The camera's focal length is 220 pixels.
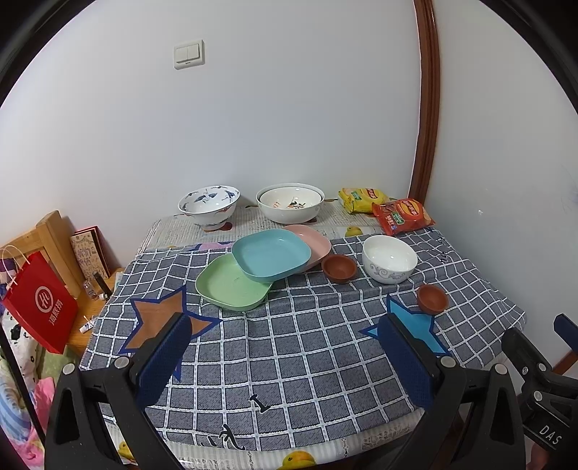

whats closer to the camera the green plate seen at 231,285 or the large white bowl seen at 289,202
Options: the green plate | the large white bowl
the green plate

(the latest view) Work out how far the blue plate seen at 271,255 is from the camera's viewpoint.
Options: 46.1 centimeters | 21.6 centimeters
46.1 centimeters

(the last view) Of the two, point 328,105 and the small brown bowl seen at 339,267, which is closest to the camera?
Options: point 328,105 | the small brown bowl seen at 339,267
the small brown bowl seen at 339,267

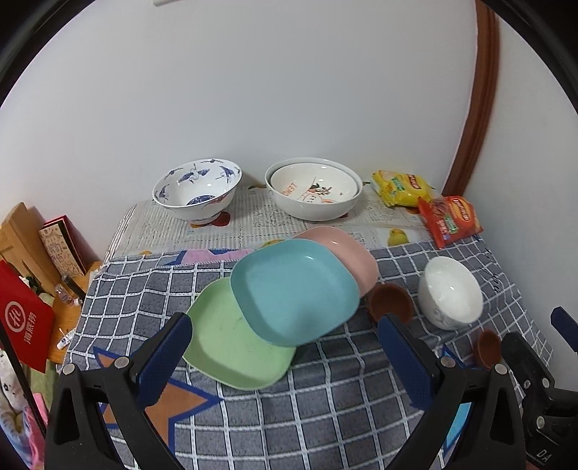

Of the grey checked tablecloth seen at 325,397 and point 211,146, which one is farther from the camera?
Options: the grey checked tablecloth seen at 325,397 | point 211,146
point 211,146

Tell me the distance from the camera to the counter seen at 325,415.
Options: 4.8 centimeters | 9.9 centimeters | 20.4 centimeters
20.4 centimeters

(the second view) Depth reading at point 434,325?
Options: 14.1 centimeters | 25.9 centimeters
25.9 centimeters

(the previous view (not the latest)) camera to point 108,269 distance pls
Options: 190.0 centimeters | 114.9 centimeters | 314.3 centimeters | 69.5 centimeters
69.5 centimeters

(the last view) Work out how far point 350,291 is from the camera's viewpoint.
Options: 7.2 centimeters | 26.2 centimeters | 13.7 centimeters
26.2 centimeters

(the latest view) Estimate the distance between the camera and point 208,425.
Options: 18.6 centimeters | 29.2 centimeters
18.6 centimeters

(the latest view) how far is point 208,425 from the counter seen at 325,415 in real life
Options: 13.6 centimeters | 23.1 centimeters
13.6 centimeters

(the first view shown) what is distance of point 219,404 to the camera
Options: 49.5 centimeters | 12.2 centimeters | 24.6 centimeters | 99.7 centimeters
24.6 centimeters

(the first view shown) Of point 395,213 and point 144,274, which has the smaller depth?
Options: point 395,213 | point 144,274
point 144,274

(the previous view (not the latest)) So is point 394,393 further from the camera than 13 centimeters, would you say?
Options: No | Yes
Yes

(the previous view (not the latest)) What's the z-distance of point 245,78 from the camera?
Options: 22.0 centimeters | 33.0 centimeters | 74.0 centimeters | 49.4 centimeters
49.4 centimeters

